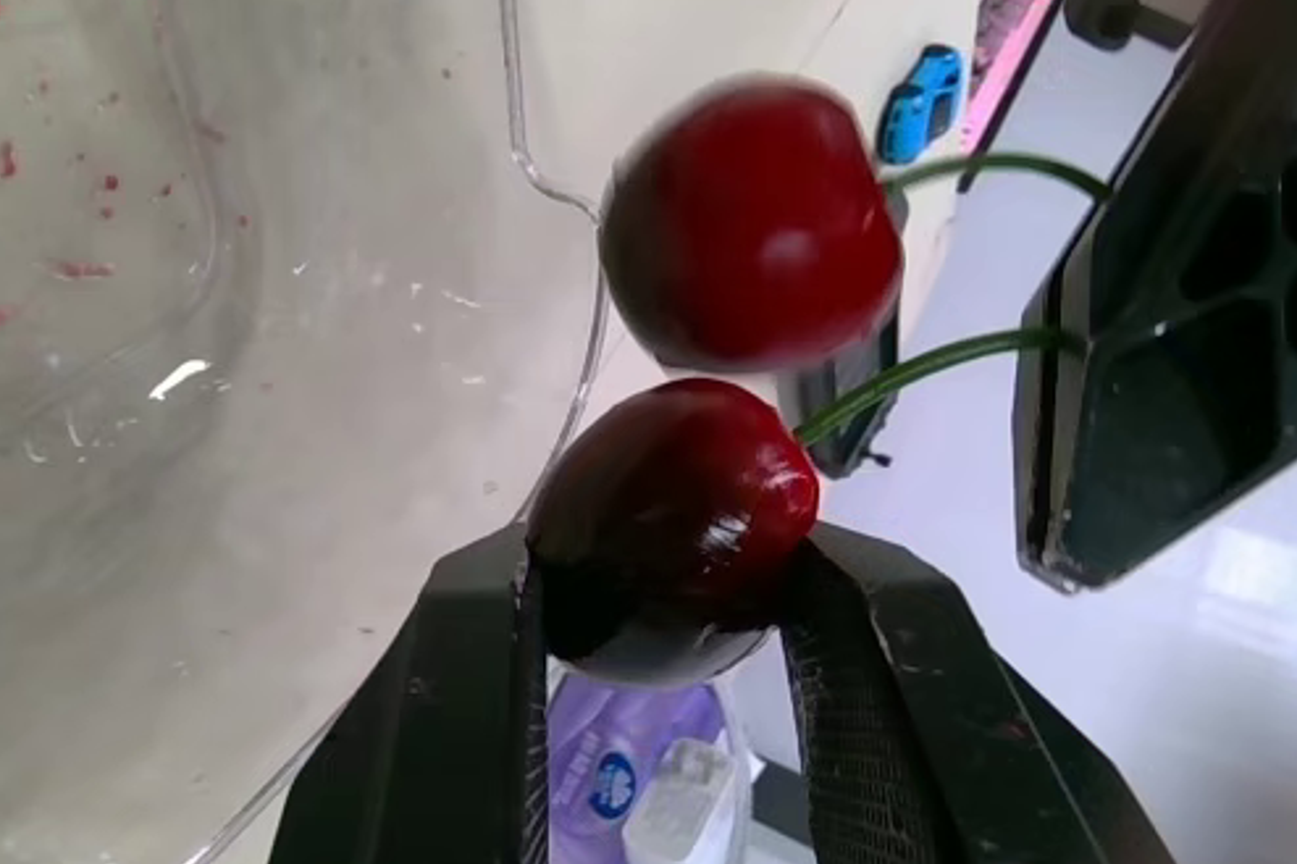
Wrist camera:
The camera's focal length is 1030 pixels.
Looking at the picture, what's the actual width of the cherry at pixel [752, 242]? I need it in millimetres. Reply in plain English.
The estimated width of the cherry at pixel [752, 242] is 26 mm.
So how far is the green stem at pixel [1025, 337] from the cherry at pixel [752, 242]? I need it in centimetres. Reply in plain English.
The direct distance between the green stem at pixel [1025, 337] and the cherry at pixel [752, 242] works out to 2.9 cm.
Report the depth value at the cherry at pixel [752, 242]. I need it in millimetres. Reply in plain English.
The cherry at pixel [752, 242] is at a depth of 90 mm.
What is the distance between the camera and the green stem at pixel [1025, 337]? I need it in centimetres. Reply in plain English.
Along the camera's viewing axis, the green stem at pixel [1025, 337] is 9.6 cm out.
